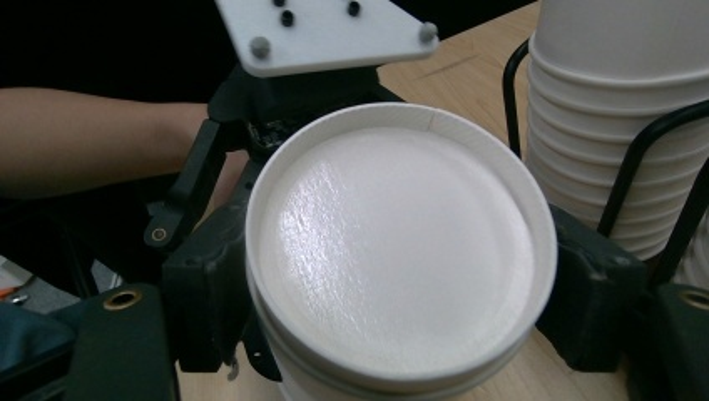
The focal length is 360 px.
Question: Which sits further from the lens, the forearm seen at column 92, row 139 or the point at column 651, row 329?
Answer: The forearm seen at column 92, row 139.

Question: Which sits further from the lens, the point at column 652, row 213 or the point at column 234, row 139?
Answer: The point at column 652, row 213.

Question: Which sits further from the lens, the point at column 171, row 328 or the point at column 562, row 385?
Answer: The point at column 562, row 385.

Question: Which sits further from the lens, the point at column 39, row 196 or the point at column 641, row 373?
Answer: The point at column 39, row 196.

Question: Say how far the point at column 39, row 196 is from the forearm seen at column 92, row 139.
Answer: About 3.2 inches.

